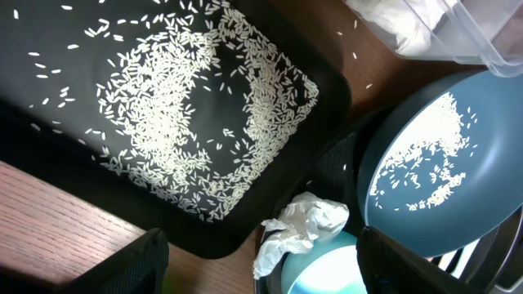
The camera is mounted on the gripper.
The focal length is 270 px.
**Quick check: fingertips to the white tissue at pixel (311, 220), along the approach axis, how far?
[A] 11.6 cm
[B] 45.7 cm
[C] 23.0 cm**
[A]

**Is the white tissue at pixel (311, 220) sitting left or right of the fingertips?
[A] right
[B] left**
[A]

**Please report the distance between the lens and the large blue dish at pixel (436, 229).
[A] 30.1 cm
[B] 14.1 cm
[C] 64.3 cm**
[A]

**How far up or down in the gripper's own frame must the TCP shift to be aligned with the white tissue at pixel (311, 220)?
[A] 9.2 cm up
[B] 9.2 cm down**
[B]

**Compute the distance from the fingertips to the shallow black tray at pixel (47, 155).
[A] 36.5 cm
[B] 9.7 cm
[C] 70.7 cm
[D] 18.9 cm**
[D]

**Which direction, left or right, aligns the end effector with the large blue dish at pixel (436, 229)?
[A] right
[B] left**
[A]

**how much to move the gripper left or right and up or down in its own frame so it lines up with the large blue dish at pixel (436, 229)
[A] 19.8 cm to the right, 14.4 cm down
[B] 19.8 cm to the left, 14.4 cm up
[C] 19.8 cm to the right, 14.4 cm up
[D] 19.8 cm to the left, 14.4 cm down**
[A]

